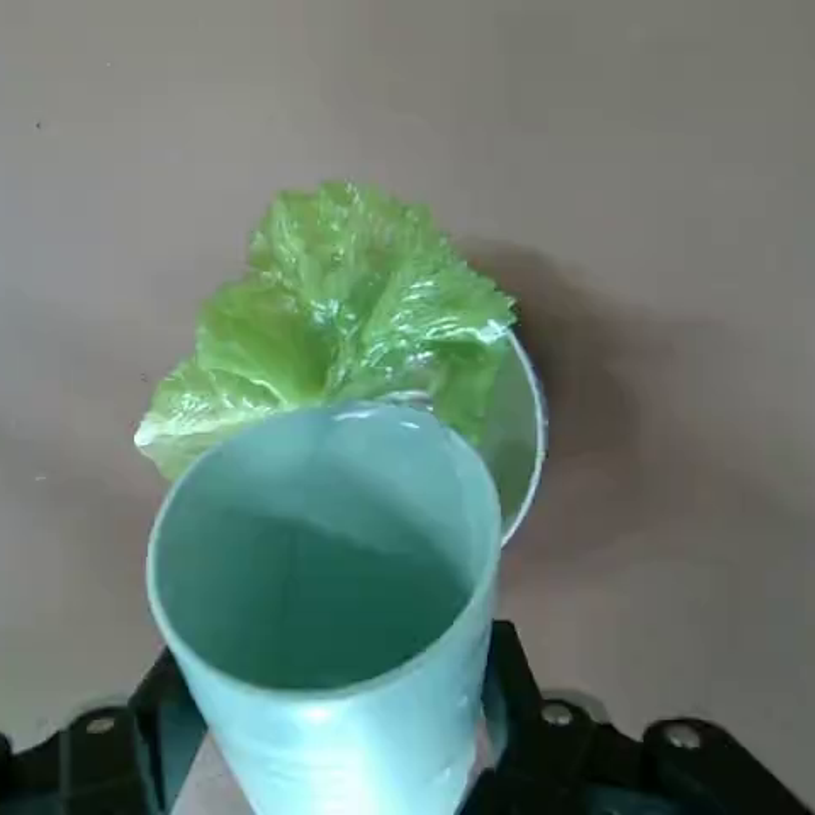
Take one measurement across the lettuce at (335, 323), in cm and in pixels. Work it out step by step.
Real size: about 11.2 cm
Edge pixels: (195, 336), (513, 308)
Size in pixels = sqrt((513 - 195)^2 + (336 - 308)^2) = 319 px
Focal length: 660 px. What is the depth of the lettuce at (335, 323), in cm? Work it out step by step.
Depth = focal length * real size / size in pixels = 660 * 11.2 / 319 = 23.2 cm
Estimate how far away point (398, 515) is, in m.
0.160
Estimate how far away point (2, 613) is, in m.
0.456
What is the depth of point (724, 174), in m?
0.223
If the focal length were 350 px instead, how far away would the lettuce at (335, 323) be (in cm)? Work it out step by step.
Depth = focal length * real size / size in pixels = 350 * 11.2 / 319 = 12.3 cm
